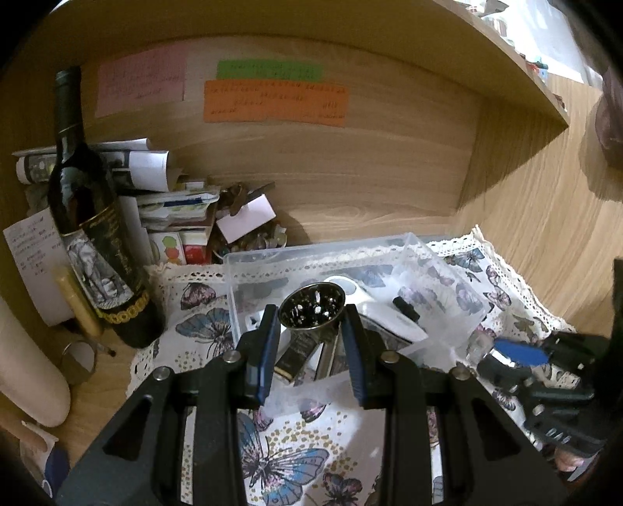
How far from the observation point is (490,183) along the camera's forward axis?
378mm

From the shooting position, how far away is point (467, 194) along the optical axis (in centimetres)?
44.7

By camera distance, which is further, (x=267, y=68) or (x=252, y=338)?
(x=267, y=68)

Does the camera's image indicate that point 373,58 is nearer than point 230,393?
No

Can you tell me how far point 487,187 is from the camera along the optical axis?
0.388 metres

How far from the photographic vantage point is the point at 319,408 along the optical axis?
0.605ft

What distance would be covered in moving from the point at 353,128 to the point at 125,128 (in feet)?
1.133

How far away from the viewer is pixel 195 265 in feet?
0.859

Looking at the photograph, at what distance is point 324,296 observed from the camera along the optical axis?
5.24 inches

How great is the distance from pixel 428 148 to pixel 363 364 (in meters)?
0.439

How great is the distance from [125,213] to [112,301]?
8.6 cm

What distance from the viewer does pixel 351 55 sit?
0.257m

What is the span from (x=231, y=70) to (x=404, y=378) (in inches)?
13.97

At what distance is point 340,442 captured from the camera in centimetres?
15.8

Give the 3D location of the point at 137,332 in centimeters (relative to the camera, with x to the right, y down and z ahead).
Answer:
(-18.8, 8.7, 19.6)

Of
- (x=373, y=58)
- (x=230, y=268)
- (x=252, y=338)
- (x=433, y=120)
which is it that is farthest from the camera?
(x=433, y=120)

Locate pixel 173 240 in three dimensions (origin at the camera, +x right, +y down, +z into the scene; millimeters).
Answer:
(-153, -13, 234)

